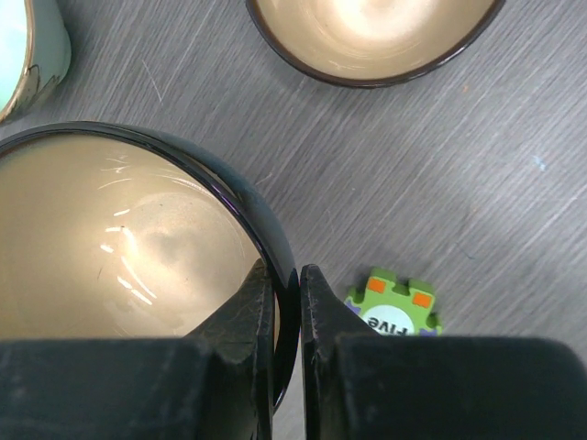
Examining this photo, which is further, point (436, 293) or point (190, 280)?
point (436, 293)

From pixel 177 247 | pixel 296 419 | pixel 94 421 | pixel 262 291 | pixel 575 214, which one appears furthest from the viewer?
pixel 296 419

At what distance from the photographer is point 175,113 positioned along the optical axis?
0.820 feet

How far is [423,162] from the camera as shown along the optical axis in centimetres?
21.6

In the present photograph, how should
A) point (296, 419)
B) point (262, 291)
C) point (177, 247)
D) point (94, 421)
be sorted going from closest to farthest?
1. point (94, 421)
2. point (262, 291)
3. point (177, 247)
4. point (296, 419)

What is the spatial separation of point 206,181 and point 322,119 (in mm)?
135

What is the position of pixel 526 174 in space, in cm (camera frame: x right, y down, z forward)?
(12.2, -2.4, 20.4)

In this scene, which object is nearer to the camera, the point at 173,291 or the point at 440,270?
the point at 173,291

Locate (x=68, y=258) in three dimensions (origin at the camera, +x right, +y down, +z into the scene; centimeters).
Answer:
(-9.1, 1.5, 16.0)

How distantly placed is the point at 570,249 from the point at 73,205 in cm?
23.5

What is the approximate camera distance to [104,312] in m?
0.171

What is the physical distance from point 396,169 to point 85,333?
0.173 meters

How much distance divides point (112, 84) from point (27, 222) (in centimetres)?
14.7

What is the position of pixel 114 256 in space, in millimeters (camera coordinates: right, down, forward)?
(-77, 16, 171)

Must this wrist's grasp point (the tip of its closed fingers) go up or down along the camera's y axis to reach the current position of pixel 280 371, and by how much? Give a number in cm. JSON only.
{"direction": "down", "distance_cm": 2.5}

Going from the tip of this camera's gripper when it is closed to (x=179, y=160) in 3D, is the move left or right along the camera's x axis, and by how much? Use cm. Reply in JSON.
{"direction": "left", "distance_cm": 2.9}

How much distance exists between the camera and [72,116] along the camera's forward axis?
0.270 m

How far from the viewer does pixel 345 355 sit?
0.129 feet

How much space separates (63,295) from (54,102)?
172 millimetres

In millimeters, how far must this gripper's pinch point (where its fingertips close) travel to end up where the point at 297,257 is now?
95

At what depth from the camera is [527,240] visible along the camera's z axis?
209mm

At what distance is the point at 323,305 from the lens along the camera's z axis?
0.100 m

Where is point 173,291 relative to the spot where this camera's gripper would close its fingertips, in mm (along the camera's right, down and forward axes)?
(-53, 12, 30)

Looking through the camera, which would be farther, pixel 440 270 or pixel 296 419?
pixel 296 419

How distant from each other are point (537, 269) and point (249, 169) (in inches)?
6.73

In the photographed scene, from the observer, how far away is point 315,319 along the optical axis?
91 millimetres

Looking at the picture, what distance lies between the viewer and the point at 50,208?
0.477 feet
